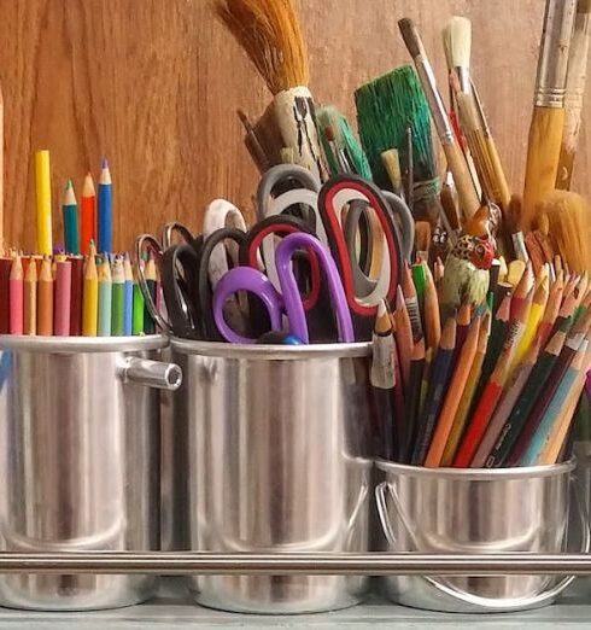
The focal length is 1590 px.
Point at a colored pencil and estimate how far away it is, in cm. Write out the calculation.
Pixel: (491, 391)
Opposite edges: (460, 467), (527, 302)
Span in the image = √((527 - 460)² + (467 - 302)²) = 178 px
Actual span ≈ 8.5 cm
Distance from the camera = focal length · actual span / span in the image = 1590 · 8.5 / 178 = 75.9 cm
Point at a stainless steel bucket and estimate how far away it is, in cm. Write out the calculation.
Pixel: (275, 465)
Opposite edges: (268, 346), (285, 612)
Span in the image = √((285 - 268)² + (612 - 346)²) = 267 px
Actual span ≈ 12.8 cm
Distance from the camera = focal length · actual span / span in the image = 1590 · 12.8 / 267 = 76.2 cm
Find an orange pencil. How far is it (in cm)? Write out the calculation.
Pixel: (454, 396)
Opposite edges: (431, 467), (479, 318)
Span in the image = √((479 - 431)² + (467 - 318)²) = 157 px
Actual span ≈ 7.4 cm
Distance from the camera = focal length · actual span / span in the image = 1590 · 7.4 / 157 = 74.9 cm
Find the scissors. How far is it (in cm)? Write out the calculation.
Pixel: (345, 251)
Opposite edges: (347, 175), (370, 336)
Span in the image = √((370 - 347)² + (336 - 175)²) = 163 px
Actual span ≈ 7.9 cm
Distance from the camera = focal length · actual span / span in the image = 1590 · 7.9 / 163 = 77.1 cm
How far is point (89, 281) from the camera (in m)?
0.76
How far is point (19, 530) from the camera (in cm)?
76.6
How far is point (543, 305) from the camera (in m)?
0.75
